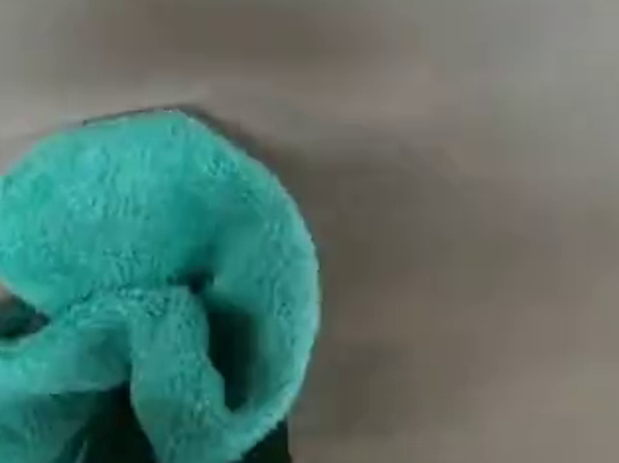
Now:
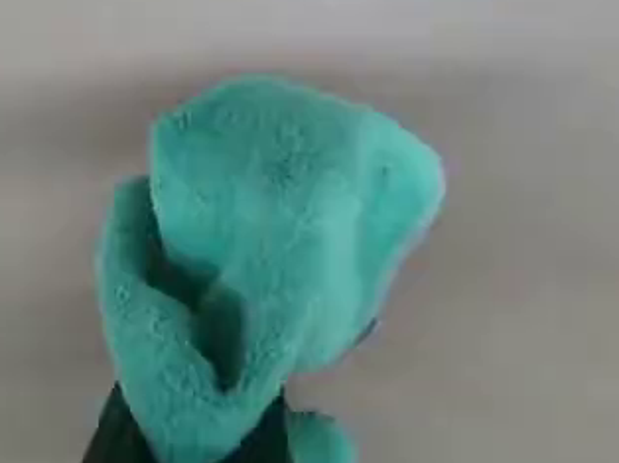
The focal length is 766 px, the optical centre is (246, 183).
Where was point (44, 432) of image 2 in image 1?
out of view
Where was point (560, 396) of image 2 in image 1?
out of view
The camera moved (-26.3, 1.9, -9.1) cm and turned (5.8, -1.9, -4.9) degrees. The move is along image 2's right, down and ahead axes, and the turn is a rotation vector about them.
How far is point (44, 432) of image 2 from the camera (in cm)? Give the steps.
In image 1: out of view, so can't triangulate
Estimated depth ≈ 30.1 cm
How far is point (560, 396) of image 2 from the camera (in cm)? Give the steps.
In image 1: out of view, so can't triangulate
Estimated depth ≈ 28.6 cm
